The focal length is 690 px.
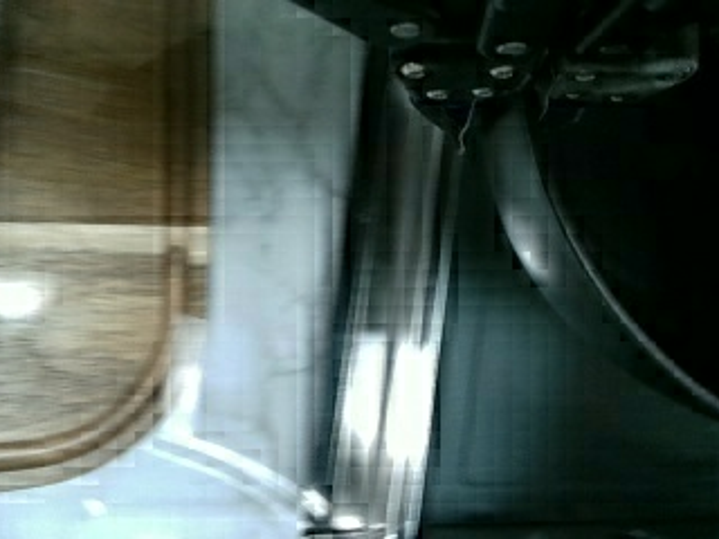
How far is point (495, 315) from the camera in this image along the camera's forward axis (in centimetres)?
27.7

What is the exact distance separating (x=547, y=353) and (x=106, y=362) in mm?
171

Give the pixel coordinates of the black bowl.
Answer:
(675, 225)

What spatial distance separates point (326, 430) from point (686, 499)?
180 mm

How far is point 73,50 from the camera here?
0.230 m

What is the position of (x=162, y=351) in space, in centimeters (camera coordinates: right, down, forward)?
(-6.9, 2.9, 24.2)

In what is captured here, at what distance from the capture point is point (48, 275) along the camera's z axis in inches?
8.95

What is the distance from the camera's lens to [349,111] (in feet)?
0.930

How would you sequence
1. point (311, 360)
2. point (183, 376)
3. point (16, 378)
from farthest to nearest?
1. point (311, 360)
2. point (183, 376)
3. point (16, 378)

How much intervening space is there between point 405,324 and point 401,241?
0.100 ft

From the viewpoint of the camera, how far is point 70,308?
0.755 feet

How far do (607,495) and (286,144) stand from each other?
0.201 meters

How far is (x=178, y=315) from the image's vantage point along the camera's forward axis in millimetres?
243

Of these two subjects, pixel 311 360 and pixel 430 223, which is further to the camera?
pixel 311 360

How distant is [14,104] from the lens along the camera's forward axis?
0.223 metres

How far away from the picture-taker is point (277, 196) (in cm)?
27.3

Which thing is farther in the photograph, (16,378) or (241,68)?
(241,68)

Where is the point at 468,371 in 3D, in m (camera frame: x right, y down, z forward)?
(0.043, 0.040, 0.274)
